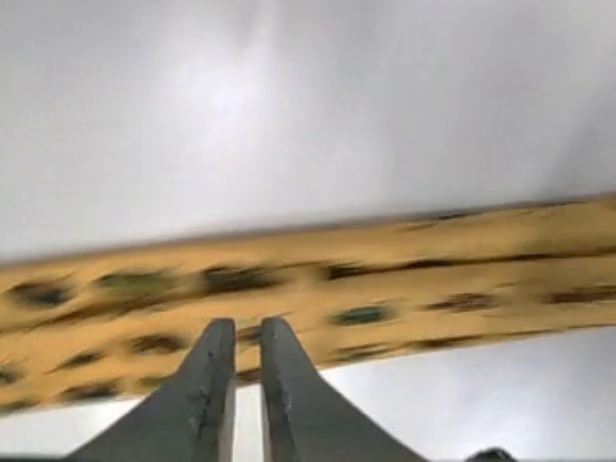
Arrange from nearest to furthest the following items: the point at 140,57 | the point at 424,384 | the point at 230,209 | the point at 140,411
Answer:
the point at 140,411, the point at 140,57, the point at 230,209, the point at 424,384

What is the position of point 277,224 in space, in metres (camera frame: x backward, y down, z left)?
(-0.230, -0.003, 0.010)

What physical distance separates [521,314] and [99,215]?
14.7 centimetres

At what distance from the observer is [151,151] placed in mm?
212

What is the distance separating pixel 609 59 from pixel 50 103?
0.156m

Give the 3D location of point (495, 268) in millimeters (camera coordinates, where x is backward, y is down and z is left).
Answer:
(-240, 12, -61)

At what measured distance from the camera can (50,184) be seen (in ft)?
0.710

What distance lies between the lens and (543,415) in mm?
287

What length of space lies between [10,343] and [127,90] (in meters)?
0.106

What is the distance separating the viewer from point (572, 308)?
0.253 m

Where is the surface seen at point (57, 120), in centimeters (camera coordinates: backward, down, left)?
(-20.4, -3.3, 7.3)

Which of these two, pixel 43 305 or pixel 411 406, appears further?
pixel 411 406

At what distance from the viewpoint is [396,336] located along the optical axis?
256 millimetres

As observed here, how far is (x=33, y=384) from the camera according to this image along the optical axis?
259mm

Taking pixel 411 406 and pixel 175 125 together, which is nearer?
pixel 175 125

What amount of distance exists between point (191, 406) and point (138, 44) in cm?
11.9

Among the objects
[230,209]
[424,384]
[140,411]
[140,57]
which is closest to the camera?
[140,411]

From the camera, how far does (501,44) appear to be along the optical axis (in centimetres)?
19.7

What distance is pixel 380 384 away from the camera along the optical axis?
0.913 feet

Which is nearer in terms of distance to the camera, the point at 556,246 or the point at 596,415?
the point at 556,246

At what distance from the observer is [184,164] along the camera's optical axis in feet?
0.705

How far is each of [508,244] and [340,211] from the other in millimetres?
56

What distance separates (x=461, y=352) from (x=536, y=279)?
4.5 cm
